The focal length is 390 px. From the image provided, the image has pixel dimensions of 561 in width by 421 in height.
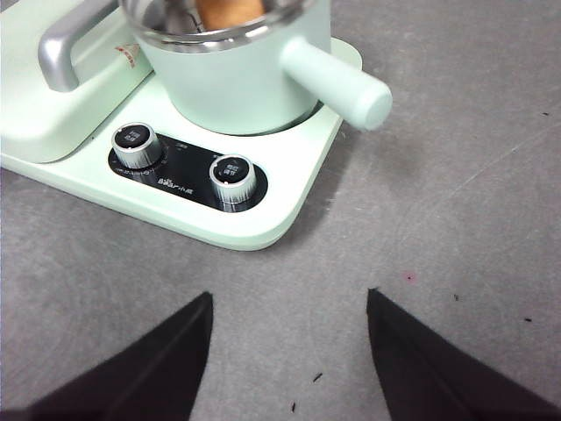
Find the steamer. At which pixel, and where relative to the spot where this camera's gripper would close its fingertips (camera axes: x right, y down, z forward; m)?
[237, 79], offset (-0.037, -0.124, 0.164)

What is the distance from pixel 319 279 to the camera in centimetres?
31.9

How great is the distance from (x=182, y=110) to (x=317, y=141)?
12.1 cm

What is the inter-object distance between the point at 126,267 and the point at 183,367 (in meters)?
0.254

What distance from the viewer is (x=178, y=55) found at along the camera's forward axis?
0.940 ft

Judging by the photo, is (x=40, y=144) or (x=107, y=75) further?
(x=107, y=75)

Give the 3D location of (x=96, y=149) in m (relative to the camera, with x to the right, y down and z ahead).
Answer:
(-0.156, -0.049, 0.326)

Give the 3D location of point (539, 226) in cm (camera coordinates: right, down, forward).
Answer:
(21.9, 1.5, 34.5)

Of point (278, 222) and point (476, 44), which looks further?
point (476, 44)

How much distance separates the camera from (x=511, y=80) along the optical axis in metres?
0.459

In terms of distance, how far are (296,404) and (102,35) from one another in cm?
33.8

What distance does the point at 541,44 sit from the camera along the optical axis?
0.500 metres

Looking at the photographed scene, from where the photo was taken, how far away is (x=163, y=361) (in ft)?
0.278

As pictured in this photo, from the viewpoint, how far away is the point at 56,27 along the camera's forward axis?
301 millimetres

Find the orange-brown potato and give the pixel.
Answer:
[230,11]

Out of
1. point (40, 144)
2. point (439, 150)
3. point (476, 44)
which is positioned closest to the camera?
point (40, 144)

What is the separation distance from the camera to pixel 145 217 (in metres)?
0.306

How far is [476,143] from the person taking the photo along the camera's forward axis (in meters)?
0.403

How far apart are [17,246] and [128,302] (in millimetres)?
118
